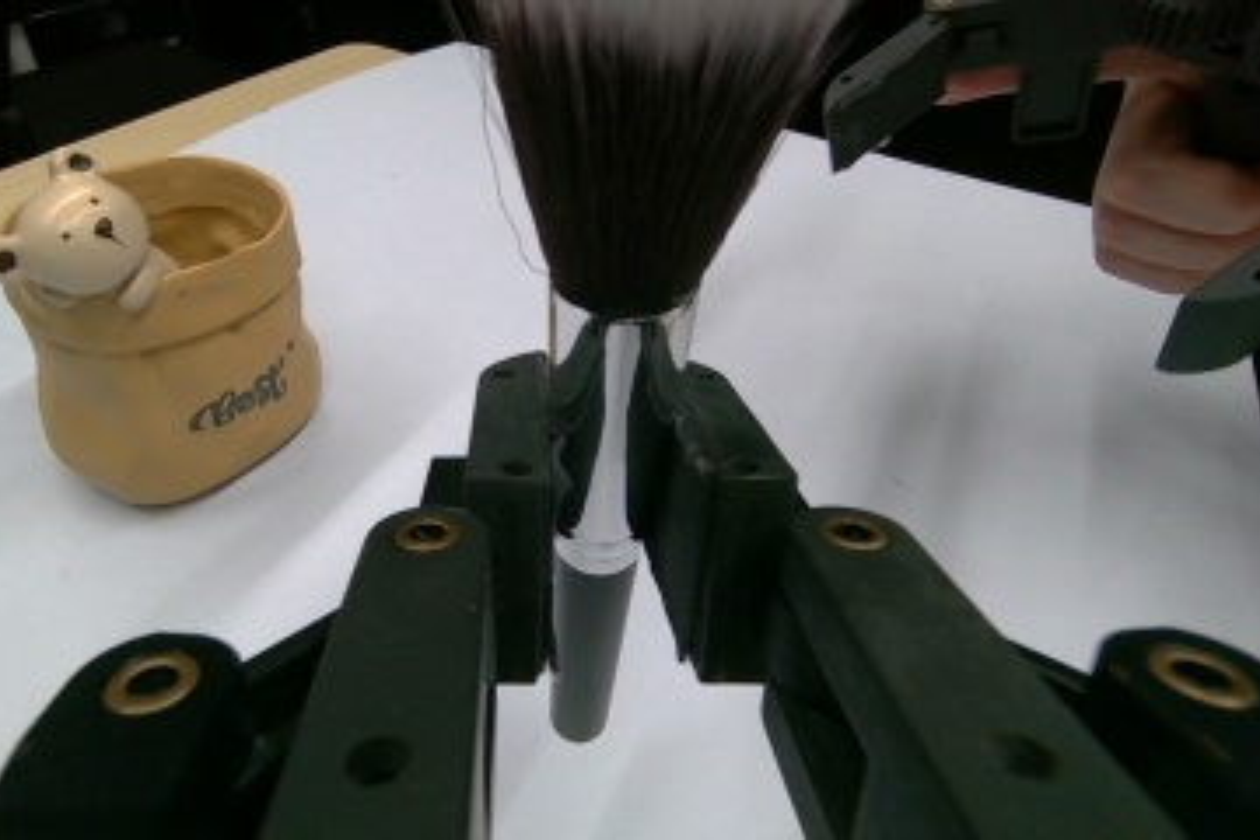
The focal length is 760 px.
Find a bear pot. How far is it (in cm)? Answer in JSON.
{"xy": [166, 351], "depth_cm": 19.8}
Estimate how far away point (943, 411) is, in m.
0.29
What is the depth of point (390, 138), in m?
0.43
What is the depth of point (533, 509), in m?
0.08
